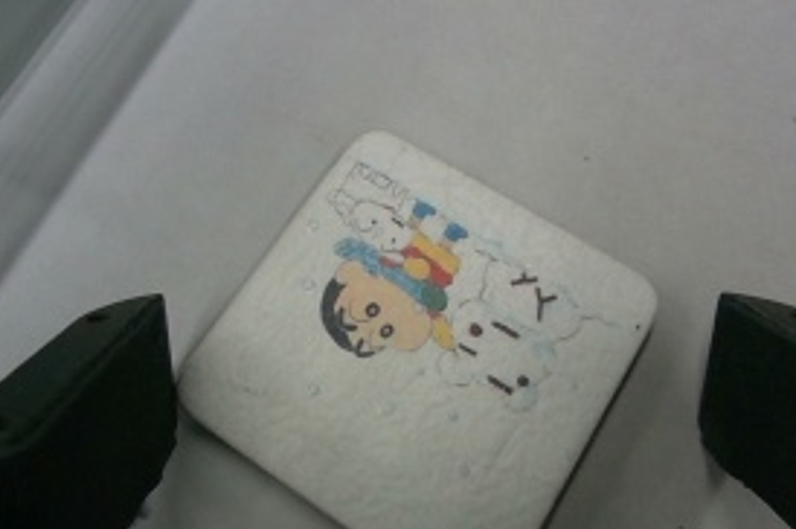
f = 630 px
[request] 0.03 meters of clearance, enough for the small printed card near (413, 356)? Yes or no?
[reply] No.
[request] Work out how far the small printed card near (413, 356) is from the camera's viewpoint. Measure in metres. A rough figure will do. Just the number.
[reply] 0.10
